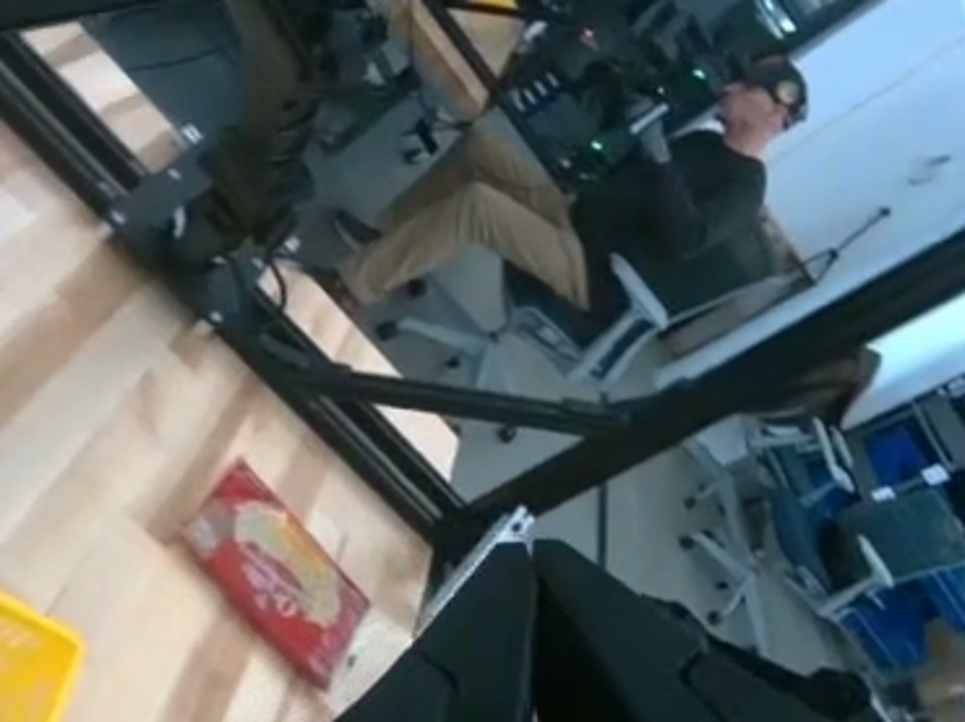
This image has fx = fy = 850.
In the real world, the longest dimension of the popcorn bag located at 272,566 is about 15.8 centimeters.
